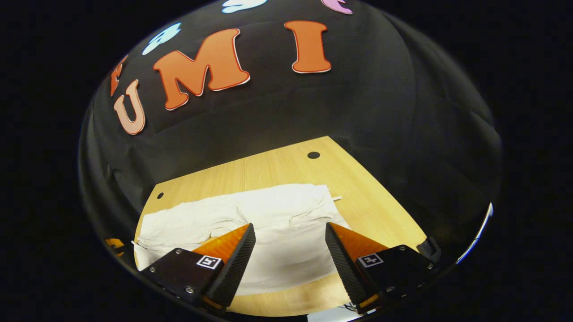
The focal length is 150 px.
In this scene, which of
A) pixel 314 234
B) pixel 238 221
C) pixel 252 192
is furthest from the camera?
pixel 252 192

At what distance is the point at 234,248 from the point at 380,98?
710mm

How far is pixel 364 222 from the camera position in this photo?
0.29 metres

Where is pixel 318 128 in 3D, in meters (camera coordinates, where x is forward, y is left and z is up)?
(0.573, -0.143, 0.219)

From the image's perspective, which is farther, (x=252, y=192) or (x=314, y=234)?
(x=252, y=192)

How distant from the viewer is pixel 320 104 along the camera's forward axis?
48.6cm

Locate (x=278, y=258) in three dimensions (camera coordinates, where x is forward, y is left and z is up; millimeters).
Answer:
(275, 11, -210)

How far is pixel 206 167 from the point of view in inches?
26.39

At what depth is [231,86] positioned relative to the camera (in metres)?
0.38

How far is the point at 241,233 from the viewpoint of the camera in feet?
0.40

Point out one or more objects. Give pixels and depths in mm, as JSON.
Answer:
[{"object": "trousers", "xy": [268, 209], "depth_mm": 411}, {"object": "worktop", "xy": [277, 170], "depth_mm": 550}]

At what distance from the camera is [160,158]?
571 mm

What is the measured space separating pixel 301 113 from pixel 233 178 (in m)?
0.40

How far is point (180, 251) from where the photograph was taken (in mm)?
68

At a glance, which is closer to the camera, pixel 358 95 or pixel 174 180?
pixel 358 95

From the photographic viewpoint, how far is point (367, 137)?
577 millimetres

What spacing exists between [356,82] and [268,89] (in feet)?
1.12

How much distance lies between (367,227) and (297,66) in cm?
56.3
